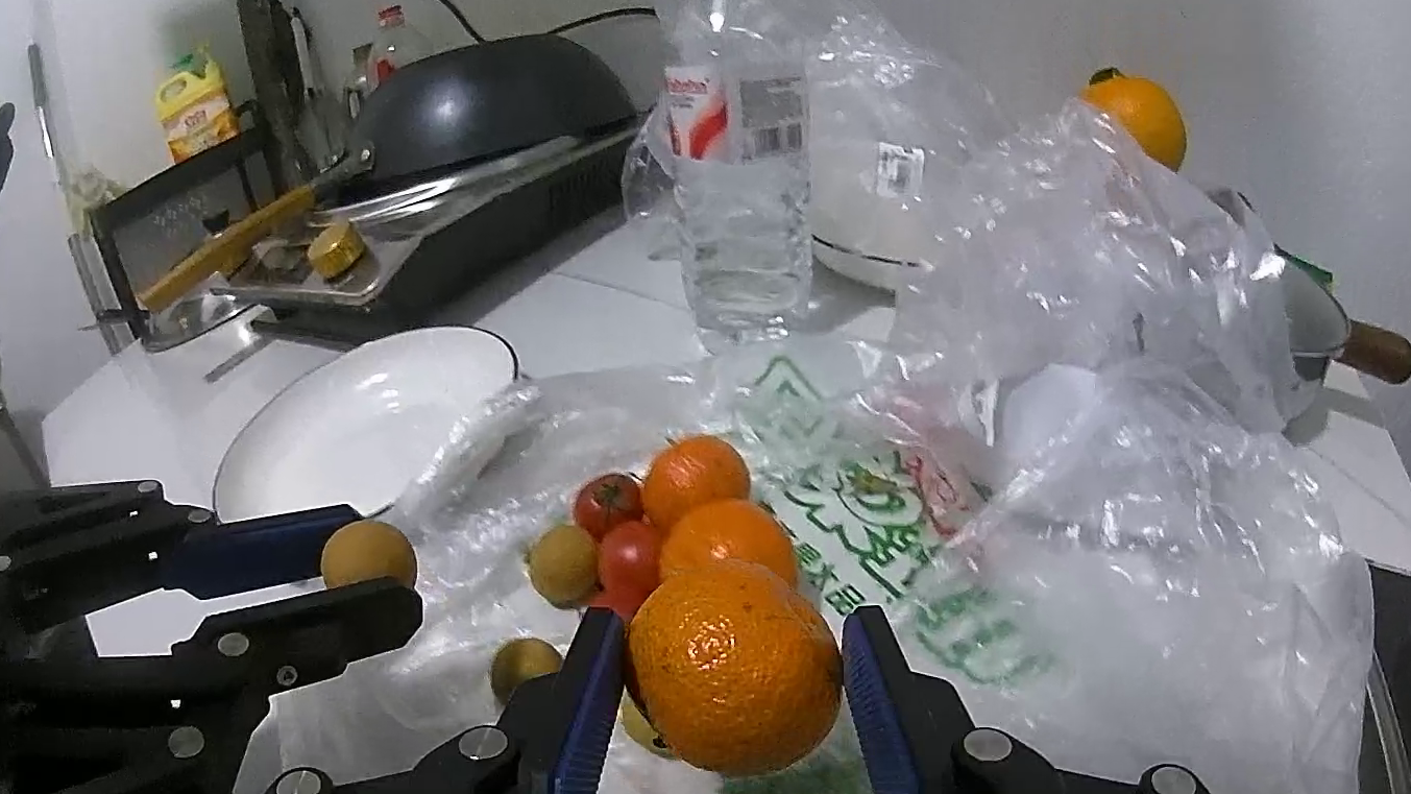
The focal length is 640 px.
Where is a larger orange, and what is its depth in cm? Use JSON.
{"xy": [698, 470], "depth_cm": 22.2}
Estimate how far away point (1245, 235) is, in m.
0.15
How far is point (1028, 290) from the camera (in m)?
0.21
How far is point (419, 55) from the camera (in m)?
0.64
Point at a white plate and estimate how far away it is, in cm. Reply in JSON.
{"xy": [356, 427], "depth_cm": 31.8}
